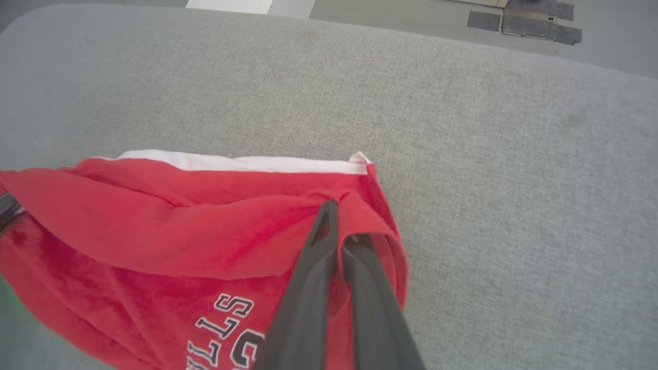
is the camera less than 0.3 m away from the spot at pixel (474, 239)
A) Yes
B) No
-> A
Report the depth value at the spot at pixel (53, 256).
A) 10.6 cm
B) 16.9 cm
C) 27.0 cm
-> B
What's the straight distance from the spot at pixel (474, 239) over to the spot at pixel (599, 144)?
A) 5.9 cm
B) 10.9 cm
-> B
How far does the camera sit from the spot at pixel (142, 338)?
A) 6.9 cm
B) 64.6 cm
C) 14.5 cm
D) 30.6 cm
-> C
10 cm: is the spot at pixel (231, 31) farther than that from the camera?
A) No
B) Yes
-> B
